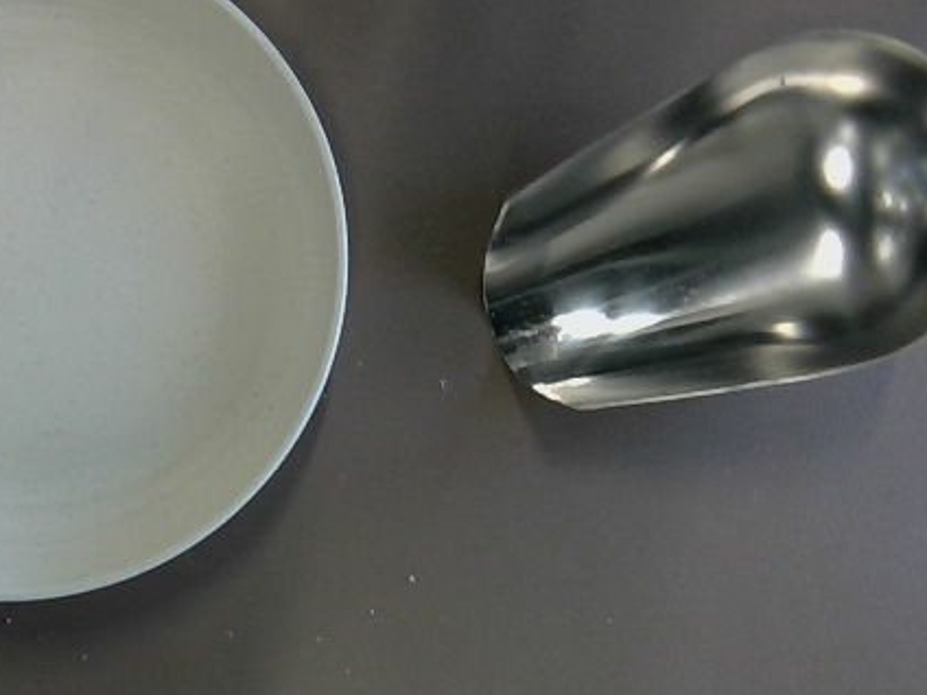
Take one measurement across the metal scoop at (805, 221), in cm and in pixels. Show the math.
True size ≈ 9.6 cm
Endpoints: (729, 67), (873, 357)
Size in pixels = sqrt((873 - 729)^2 + (357 - 67)^2) = 324 px
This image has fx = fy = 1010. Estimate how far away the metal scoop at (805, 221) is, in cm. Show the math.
Depth = focal length * true size / size in pixels = 1010 * 9.6 / 324 = 29.9 cm
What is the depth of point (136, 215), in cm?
32.6
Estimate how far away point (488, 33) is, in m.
0.334
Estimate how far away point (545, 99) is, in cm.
33.4
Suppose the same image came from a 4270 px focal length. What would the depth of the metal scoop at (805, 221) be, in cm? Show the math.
Depth = focal length * true size / size in pixels = 4270 * 9.6 / 324 = 126.5 cm
